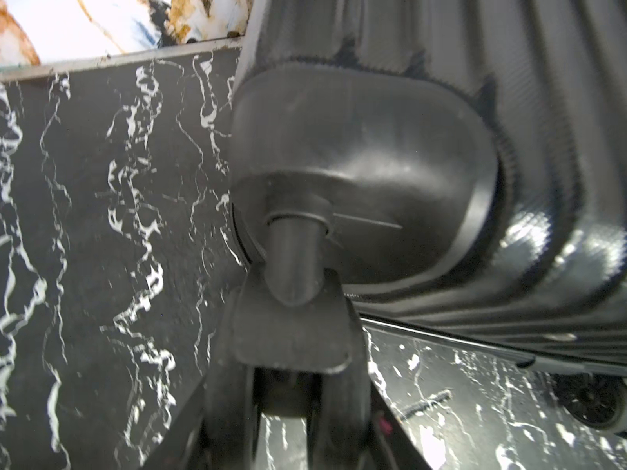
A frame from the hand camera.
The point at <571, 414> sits 30.4 cm from the camera.
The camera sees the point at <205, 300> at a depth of 25.5 cm.
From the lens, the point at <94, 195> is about 25.7 cm away.
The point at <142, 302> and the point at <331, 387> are 24.9 cm apart.
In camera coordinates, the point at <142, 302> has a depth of 24.2 cm.
